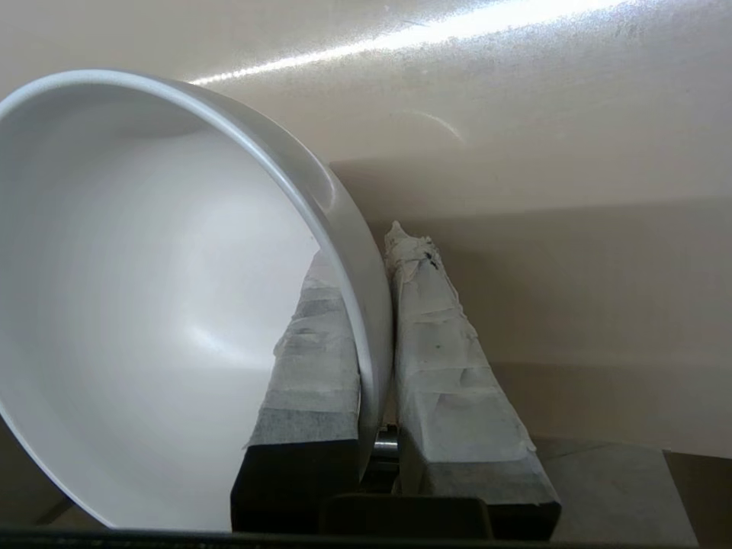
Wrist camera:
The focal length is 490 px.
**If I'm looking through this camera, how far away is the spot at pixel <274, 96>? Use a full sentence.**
From the lens, the spot at pixel <274, 96> is about 19.7cm away.

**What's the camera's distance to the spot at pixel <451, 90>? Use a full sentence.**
Judging by eye, the spot at pixel <451, 90> is 17.8cm from the camera.

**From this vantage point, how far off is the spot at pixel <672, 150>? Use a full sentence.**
The photo places the spot at pixel <672, 150> at a depth of 16.3cm.

